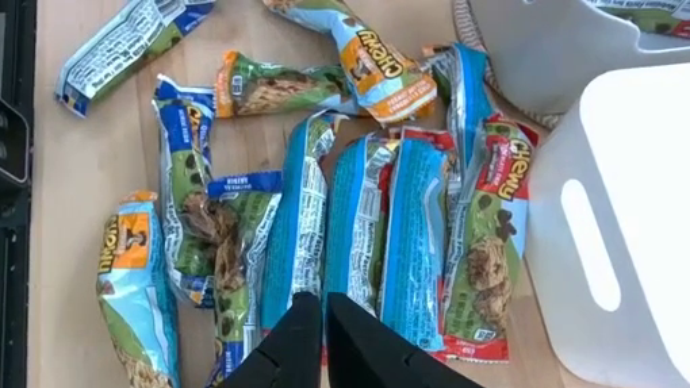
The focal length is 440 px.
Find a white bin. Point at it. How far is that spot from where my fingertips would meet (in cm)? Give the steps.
Where the fingertips would meet: pixel (333, 315), depth ≈ 10.9 cm
White bin: pixel (627, 176), depth ≈ 17.3 cm
Forward = object depth - fingertip depth = 17.3 - 10.9 = 6.4 cm
Right of the fingertips ≈ 12.3 cm
Down from the fingertips ≈ -4.4 cm
Straight-line distance = sqrt(forward^2 + right^2 + down^2) = sqrt(6.4^2 + 12.3^2 + (-4.4)^2) = 14.5 cm
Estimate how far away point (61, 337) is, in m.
0.230
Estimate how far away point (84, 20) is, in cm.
29.2
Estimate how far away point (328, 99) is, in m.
0.255
